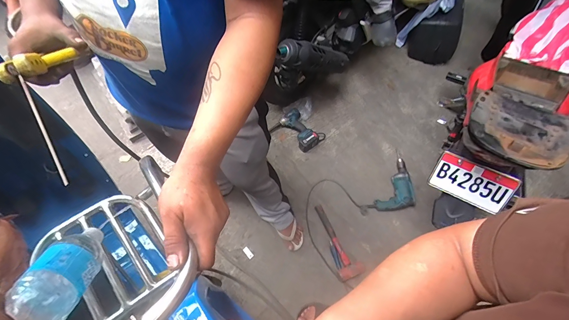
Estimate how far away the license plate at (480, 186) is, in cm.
98.7
